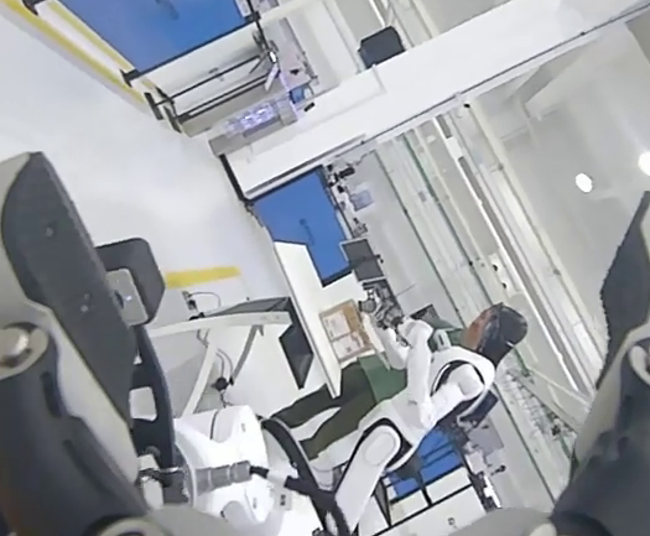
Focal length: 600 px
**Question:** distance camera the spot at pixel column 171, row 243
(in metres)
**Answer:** Approximately 3.732 m

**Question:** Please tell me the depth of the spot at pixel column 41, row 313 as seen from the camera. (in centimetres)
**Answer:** Approximately 8.5 cm

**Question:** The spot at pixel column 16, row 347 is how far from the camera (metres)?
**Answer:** Approximately 0.079 m

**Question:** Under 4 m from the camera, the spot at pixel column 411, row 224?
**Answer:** No

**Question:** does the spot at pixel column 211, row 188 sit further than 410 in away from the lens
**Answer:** No

